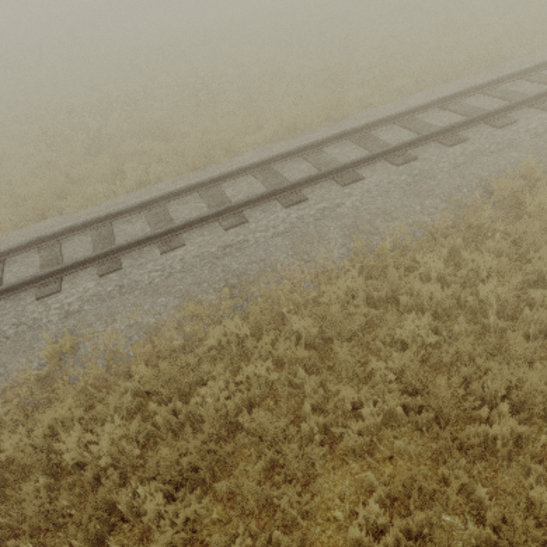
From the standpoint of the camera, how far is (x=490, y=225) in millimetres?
7617

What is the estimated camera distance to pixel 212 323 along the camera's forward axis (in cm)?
702

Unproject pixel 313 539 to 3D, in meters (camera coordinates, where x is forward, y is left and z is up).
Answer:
(4.22, -0.40, -2.68)

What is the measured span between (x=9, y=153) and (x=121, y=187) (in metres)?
7.60

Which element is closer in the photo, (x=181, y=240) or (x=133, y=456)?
(x=133, y=456)

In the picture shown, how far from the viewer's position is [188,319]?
7.07 m

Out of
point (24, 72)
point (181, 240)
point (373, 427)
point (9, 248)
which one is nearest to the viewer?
point (373, 427)

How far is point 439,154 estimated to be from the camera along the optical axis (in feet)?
30.2

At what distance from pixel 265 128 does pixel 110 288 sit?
7660mm

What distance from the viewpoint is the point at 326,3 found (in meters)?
28.3

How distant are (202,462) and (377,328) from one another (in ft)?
9.45

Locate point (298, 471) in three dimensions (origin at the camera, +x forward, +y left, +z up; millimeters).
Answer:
(4879, -282, -2278)

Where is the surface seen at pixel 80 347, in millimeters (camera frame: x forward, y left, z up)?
(6874, 2937, -1162)

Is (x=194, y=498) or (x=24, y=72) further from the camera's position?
(x=24, y=72)

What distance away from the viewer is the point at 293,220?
8373 mm

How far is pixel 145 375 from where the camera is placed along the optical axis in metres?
6.33

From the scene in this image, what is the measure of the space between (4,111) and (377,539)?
80.9 ft

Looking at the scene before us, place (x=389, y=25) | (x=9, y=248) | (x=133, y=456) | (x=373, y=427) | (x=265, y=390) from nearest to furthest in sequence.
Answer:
(x=373, y=427) < (x=133, y=456) < (x=265, y=390) < (x=9, y=248) < (x=389, y=25)

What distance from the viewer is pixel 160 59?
2484 centimetres

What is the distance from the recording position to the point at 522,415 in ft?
15.3

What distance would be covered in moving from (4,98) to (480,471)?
91.8 ft

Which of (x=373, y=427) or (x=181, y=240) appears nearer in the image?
(x=373, y=427)
